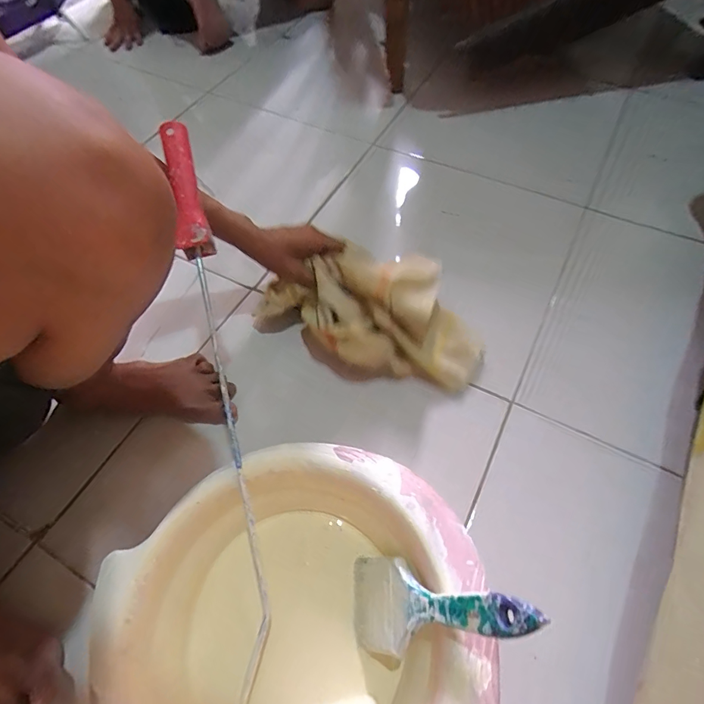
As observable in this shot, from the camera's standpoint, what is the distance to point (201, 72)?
107.0 centimetres

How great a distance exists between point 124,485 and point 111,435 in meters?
0.062

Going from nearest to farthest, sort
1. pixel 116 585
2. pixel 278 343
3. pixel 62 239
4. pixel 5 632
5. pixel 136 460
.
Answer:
1. pixel 62 239
2. pixel 116 585
3. pixel 5 632
4. pixel 136 460
5. pixel 278 343

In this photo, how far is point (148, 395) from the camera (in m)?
0.510

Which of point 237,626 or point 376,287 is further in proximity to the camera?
point 376,287

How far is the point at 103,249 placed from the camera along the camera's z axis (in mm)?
191

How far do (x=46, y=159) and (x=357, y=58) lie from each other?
95.4cm

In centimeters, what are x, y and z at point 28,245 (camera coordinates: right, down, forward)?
(-13.8, -4.6, 18.0)

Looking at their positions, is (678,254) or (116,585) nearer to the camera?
(116,585)

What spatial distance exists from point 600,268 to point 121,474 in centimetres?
93.0

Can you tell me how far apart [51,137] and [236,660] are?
42.7 cm

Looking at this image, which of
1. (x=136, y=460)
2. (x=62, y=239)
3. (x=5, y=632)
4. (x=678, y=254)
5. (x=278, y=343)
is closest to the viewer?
(x=62, y=239)

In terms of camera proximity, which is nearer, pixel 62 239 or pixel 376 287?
pixel 62 239

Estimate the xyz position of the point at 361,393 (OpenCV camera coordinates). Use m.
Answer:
(0.012, 0.056, 0.557)

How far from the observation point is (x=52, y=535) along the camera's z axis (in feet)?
1.500

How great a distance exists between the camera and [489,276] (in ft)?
3.640

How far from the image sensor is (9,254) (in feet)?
0.591

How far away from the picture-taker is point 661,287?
0.836 meters

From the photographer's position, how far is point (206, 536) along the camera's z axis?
37.9cm

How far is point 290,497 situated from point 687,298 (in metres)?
0.865

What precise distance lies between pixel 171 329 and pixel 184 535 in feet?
1.026

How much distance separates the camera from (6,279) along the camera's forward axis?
0.186 meters

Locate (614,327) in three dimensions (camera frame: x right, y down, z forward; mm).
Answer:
(605, -57, 969)
